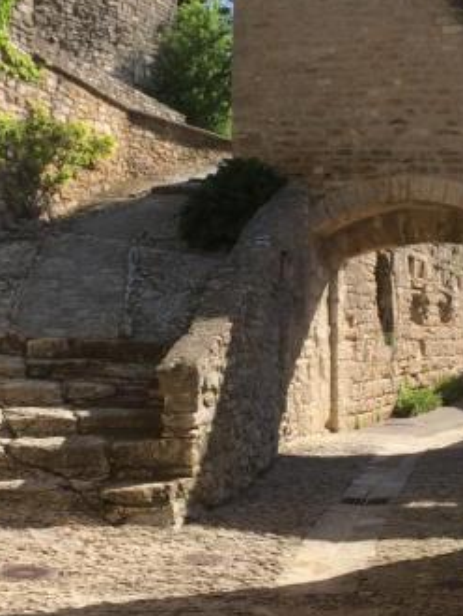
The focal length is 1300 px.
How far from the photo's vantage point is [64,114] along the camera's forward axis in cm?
1870

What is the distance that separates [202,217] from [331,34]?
127 inches

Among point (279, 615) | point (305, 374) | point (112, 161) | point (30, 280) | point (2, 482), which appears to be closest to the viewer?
point (279, 615)

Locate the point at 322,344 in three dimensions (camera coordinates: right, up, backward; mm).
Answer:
(1184, -470, -16997)

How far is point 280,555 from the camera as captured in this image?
29.4 ft

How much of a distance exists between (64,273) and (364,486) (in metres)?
3.76

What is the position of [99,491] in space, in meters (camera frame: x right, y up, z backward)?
(-0.97, -1.35, -9.70)

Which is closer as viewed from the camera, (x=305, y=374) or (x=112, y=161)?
(x=305, y=374)

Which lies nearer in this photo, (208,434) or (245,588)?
(245,588)

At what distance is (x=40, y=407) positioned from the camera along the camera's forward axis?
10.5m

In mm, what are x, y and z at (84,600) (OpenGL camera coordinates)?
(-817, -1625, -7380)

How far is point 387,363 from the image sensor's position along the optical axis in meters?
20.3

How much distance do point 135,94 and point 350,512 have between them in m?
12.8

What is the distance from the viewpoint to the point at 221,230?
1465 cm

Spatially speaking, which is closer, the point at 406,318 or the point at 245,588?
the point at 245,588

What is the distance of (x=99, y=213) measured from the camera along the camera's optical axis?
1634 cm

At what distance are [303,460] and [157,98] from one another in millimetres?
15032

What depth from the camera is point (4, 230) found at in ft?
50.7

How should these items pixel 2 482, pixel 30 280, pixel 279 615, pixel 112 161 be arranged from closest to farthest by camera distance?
pixel 279 615 → pixel 2 482 → pixel 30 280 → pixel 112 161

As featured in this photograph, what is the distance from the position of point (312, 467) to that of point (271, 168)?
13.4ft

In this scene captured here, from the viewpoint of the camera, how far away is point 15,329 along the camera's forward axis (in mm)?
11535

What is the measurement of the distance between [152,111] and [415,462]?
9.11 metres

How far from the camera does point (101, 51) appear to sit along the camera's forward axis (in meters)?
27.2
